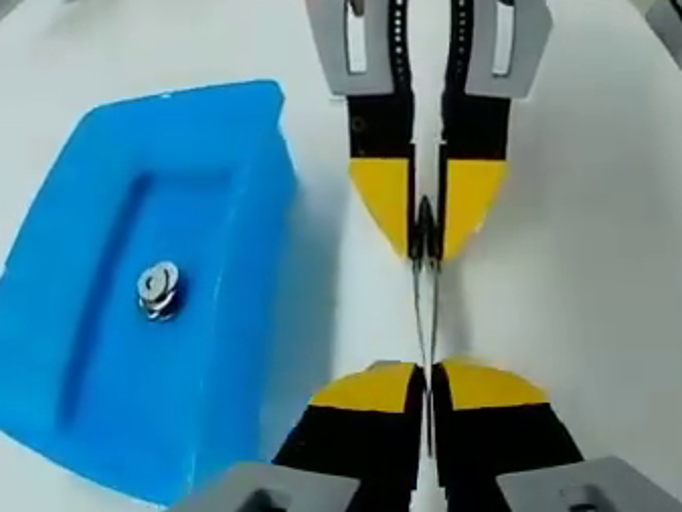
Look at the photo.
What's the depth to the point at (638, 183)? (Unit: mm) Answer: Estimated at 170 millimetres.
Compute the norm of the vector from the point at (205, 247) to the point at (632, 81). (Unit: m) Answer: Somewhere around 0.267 metres.
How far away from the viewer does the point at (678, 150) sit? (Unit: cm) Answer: The depth is 17.3 centimetres.
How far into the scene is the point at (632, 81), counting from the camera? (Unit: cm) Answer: 20.6 centimetres from the camera.
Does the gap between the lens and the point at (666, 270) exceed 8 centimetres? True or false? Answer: True
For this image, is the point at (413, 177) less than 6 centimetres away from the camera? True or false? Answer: False
